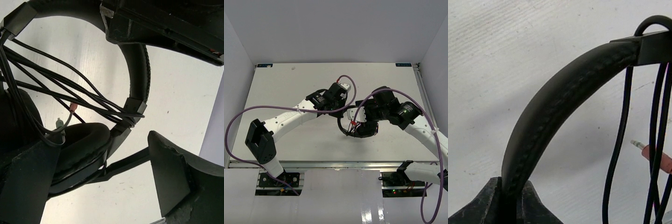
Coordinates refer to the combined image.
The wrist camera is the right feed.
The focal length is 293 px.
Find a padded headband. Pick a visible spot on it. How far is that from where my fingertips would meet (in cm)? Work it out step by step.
Where the fingertips would meet: at (511, 185), depth ≈ 14.9 cm
Padded headband: at (561, 86), depth ≈ 11.3 cm
Forward = object depth − fingertip depth = 11.3 − 14.9 = -3.6 cm
Right of the fingertips ≈ 2.1 cm
Down from the fingertips ≈ -4.2 cm
Distance = √(forward² + right² + down²) = √((-3.6)² + 2.1² + (-4.2)²) = 5.9 cm
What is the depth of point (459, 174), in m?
0.29
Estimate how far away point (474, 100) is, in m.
0.28
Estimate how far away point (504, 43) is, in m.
0.27
